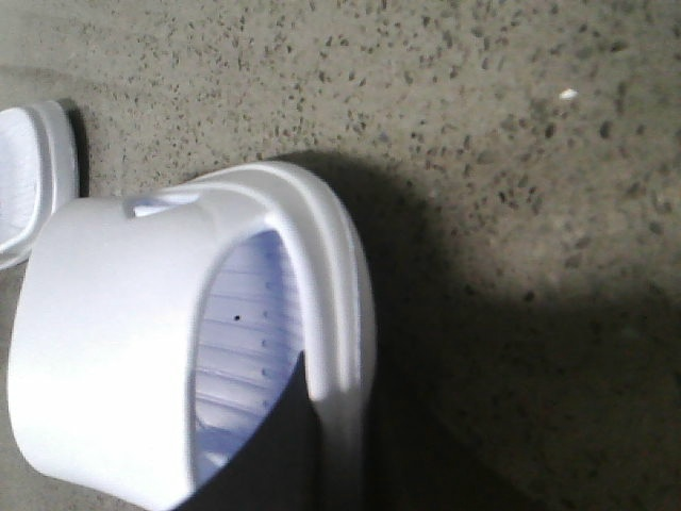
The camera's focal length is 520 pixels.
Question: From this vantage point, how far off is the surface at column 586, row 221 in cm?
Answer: 10.1 centimeters

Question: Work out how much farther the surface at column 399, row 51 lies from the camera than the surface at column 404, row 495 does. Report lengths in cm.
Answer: 7.0 centimeters

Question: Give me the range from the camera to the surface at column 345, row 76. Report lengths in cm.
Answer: 14.7 centimeters

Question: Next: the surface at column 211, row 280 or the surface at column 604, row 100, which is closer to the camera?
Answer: the surface at column 604, row 100

